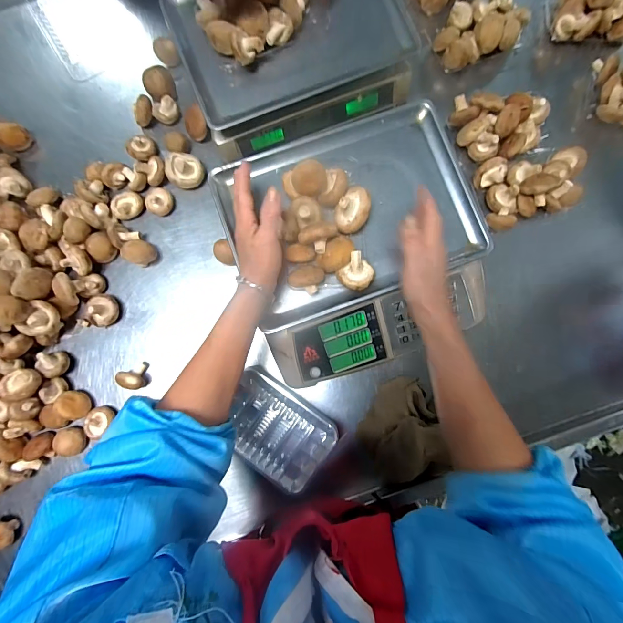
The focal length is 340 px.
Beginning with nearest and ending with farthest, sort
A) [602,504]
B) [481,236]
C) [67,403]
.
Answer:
[481,236]
[67,403]
[602,504]

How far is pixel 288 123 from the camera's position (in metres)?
0.54

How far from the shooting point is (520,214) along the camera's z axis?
57.7 cm

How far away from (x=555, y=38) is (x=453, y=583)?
2.775 ft

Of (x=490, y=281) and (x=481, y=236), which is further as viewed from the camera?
(x=490, y=281)

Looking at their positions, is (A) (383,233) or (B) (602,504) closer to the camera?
(A) (383,233)

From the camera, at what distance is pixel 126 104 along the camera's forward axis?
624 millimetres

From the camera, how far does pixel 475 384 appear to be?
34.7 centimetres

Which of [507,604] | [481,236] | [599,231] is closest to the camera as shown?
[507,604]

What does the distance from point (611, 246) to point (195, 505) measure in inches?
28.59

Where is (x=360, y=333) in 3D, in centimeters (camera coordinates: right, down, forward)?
(7.5, 3.4, 51.9)

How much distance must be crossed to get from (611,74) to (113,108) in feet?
2.84

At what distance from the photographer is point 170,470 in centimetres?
28.3

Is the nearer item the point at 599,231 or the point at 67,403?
the point at 67,403

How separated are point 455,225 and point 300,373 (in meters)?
0.31

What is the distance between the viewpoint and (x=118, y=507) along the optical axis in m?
0.24

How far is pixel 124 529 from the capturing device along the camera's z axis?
23.4cm

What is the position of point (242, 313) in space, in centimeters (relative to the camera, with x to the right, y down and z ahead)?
(-7.7, 0.2, 38.0)

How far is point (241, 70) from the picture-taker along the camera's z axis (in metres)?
0.52

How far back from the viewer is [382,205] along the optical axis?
0.48 meters

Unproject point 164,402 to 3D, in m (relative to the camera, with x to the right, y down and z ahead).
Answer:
(-0.146, 0.091, 0.338)

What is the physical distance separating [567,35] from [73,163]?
898 mm

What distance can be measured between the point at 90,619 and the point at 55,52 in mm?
843
